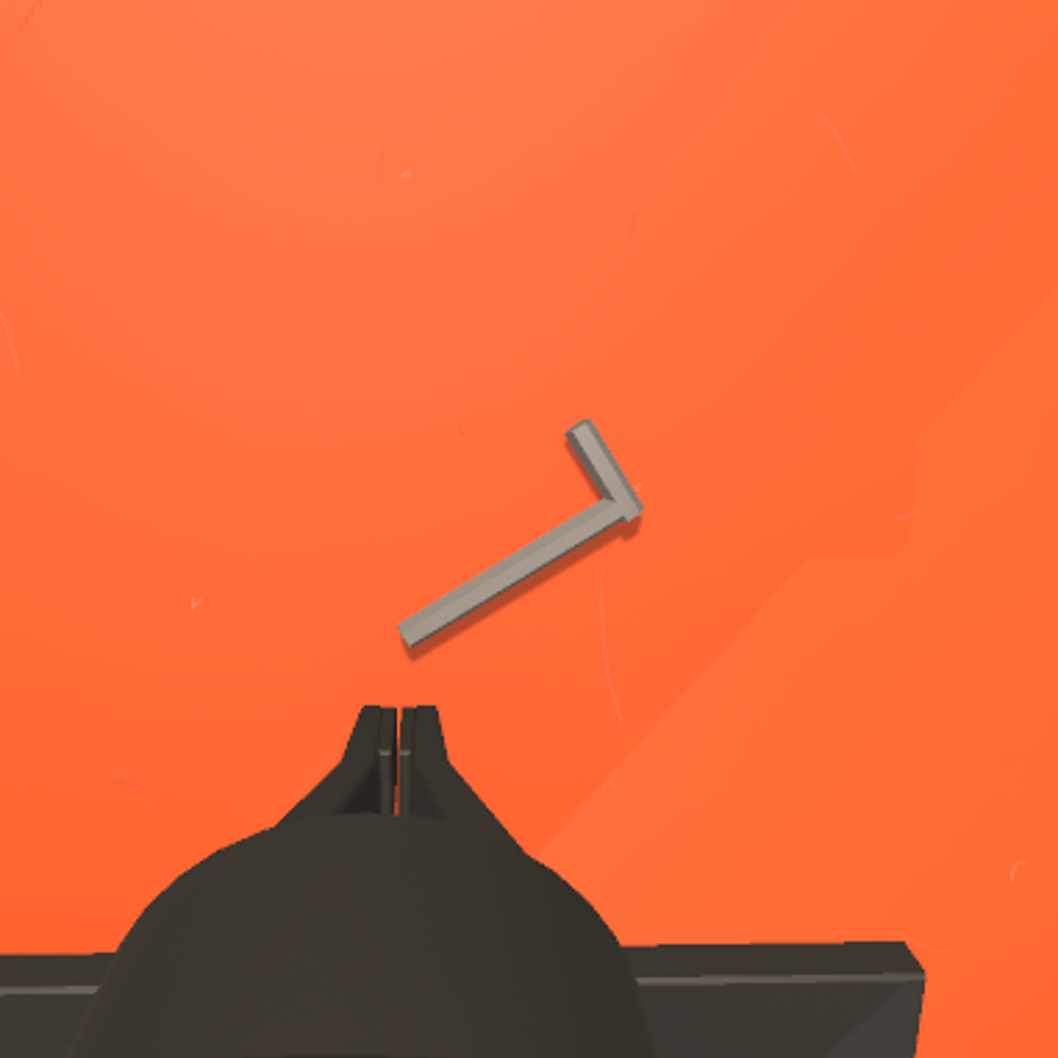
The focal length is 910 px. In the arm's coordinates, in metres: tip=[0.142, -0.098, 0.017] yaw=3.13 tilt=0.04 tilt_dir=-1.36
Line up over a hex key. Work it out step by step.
Hex key: pixel (545, 545)
Where the gripper would land: (403, 708)
Gap right in the image: about 0.027 m
Gap up in the image: about 0.034 m
Image right, in the arm's axes = (cos(yaw), sin(yaw)) = (cos(3.13), sin(3.13)) = (-1.000, 0.012)
Image up, in the arm's axes = (-sin(yaw), cos(yaw)) = (-0.012, -1.000)
Move = gap right * image right + gap up * image up = 0.027 * (-1.000, 0.012) + 0.034 * (-0.012, -1.000) = (-0.027, -0.034) m
New position = tip + move = (0.142, -0.098) + (-0.027, -0.034) = (0.115, -0.132) m
Distance to move = sqrt((-0.027)^2 + (-0.034)^2) = 0.043 m
Lined up to begin with (within 0.02 m)? 0.043 >= 0.02, so no
